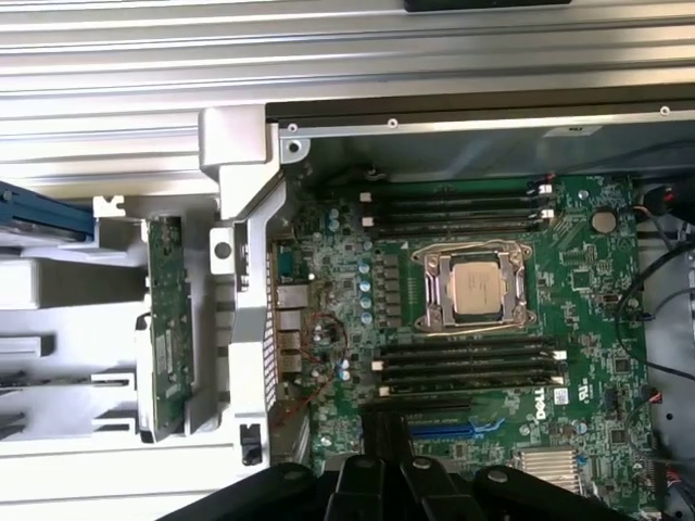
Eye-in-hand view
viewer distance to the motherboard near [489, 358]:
35.3 cm
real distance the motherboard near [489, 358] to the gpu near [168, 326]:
25.4 cm
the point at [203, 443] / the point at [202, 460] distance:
1.5 cm
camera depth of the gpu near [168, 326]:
31.5 cm
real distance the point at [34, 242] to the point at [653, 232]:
51.2 cm
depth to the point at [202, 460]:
37.0 cm
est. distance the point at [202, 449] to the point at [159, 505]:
6.3 cm
